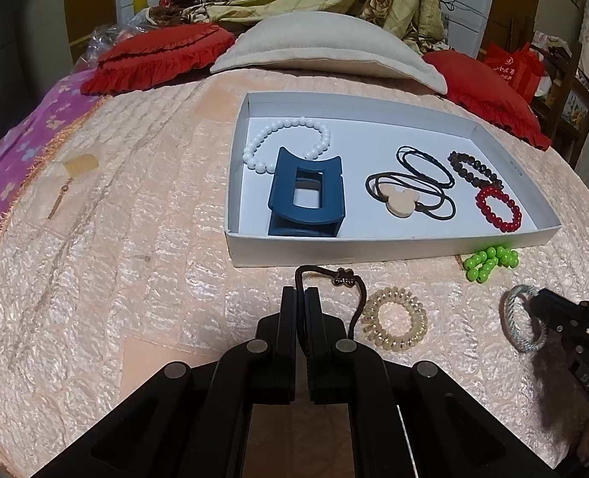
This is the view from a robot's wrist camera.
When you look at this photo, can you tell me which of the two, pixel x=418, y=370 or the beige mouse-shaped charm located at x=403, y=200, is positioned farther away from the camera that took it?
The beige mouse-shaped charm located at x=403, y=200.
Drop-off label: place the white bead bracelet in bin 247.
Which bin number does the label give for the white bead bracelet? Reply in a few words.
Bin 247
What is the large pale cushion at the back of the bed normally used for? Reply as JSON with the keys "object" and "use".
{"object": "pillow", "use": "resting the head on"}
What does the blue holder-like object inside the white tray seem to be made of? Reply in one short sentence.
It seems to be made of plastic.
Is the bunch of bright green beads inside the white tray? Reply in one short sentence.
No, the green beads are outside the tray, on the bedspread.
